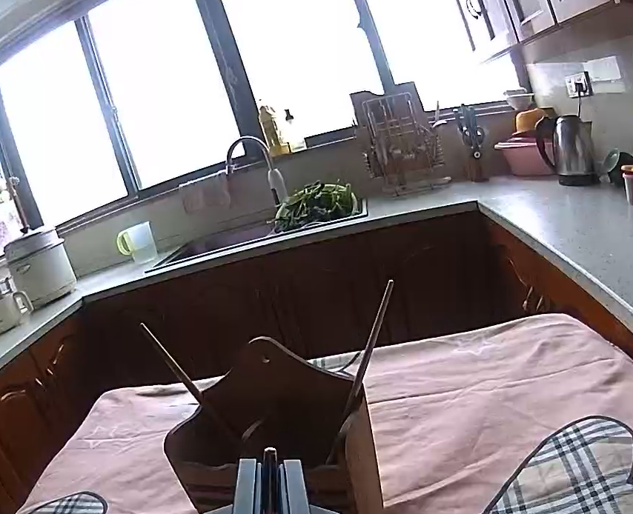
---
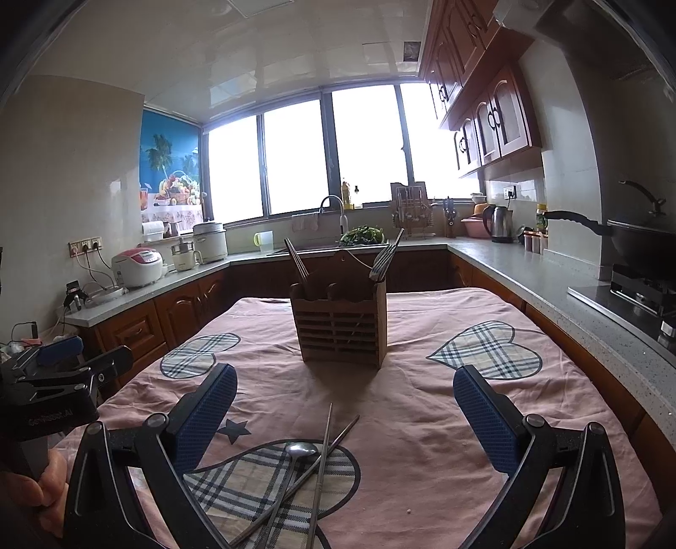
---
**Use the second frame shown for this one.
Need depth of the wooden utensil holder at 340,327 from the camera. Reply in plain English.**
The z-distance from the camera to the wooden utensil holder at 340,327 is 1.3 feet.

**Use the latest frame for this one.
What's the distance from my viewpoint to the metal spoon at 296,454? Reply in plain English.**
The depth of the metal spoon at 296,454 is 0.8 feet.

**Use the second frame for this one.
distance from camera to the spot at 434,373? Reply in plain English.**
The picture puts the spot at 434,373 at a depth of 1.2 feet.

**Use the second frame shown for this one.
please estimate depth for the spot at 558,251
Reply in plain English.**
Looking through the camera, the spot at 558,251 is about 2.4 feet away.

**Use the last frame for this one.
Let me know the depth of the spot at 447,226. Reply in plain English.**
The z-distance from the camera to the spot at 447,226 is 5.6 feet.

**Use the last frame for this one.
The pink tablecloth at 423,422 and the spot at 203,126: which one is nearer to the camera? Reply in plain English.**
Out of the pink tablecloth at 423,422 and the spot at 203,126, closest to the camera is the pink tablecloth at 423,422.

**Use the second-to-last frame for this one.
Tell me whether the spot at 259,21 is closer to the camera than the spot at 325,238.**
No.

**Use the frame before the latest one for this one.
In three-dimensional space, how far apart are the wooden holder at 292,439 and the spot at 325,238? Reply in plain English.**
The 3D distance between the wooden holder at 292,439 and the spot at 325,238 comes to 3.6 feet.

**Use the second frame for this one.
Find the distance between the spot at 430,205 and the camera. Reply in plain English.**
Along the camera's viewing axis, the spot at 430,205 is 5.6 feet out.

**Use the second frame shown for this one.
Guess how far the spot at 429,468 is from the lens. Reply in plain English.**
The distance from the camera to the spot at 429,468 is 0.7 feet.

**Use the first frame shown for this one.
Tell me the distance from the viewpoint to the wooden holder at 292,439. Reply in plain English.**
The wooden holder at 292,439 is at a depth of 1.0 feet.

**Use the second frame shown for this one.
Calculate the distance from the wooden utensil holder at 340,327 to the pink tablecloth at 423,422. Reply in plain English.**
Between the wooden utensil holder at 340,327 and the pink tablecloth at 423,422, the distance is 0.6 feet.

